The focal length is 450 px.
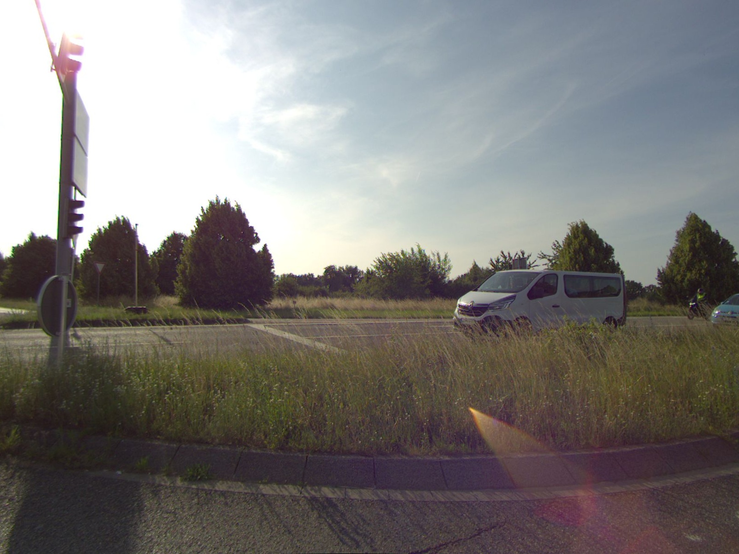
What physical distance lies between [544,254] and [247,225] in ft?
124

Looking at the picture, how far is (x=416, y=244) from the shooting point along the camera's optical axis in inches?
2128

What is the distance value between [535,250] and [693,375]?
54.0m

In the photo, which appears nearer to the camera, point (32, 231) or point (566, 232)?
point (566, 232)

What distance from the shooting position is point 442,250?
55.4 m

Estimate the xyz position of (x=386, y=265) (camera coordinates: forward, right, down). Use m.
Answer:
(46.63, 1.72, -1.15)

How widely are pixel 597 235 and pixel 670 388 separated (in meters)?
39.9

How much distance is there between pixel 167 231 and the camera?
54458 mm

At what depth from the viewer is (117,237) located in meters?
39.3

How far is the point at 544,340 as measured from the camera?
7.83 m

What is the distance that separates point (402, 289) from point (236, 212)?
61.5 ft

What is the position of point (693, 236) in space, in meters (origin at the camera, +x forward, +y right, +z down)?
(47.07, 32.39, -3.93)

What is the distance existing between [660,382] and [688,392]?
12.4 inches

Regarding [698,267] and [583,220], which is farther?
[698,267]

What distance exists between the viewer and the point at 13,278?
45.9 metres

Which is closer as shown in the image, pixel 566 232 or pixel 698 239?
pixel 566 232

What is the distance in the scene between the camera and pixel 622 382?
545 cm

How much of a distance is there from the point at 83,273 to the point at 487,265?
1721 inches

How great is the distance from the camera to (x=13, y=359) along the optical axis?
4.54m

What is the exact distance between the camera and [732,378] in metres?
6.09

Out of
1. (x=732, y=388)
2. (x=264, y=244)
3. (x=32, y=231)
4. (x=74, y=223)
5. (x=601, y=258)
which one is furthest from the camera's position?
(x=32, y=231)

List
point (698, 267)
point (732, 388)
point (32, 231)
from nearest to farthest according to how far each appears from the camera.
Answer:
point (732, 388) < point (698, 267) < point (32, 231)

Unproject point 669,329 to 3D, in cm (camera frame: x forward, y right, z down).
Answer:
(1014, 647, 111)
